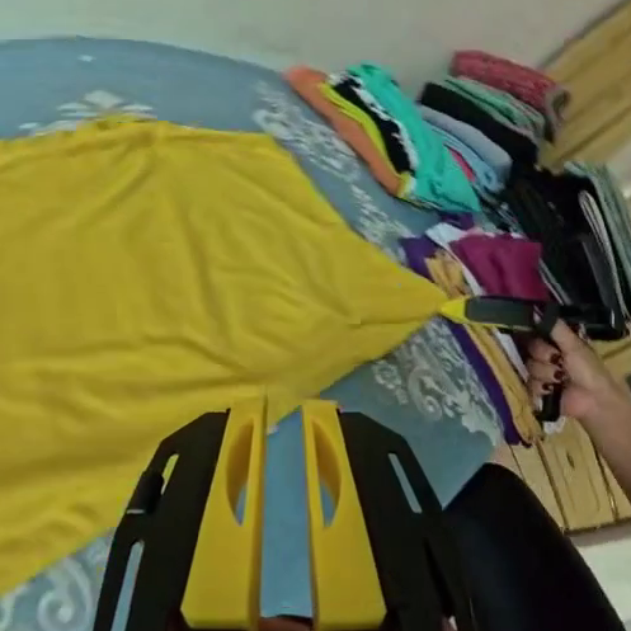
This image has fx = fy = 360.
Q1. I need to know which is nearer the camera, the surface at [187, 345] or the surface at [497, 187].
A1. The surface at [187, 345].

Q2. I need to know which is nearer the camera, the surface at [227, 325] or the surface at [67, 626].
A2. The surface at [67, 626].

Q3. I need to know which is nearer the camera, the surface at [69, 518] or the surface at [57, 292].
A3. The surface at [69, 518].

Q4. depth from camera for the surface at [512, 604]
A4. Approximately 0.289 metres.

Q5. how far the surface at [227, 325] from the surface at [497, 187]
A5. Somewhere around 1.003 metres.

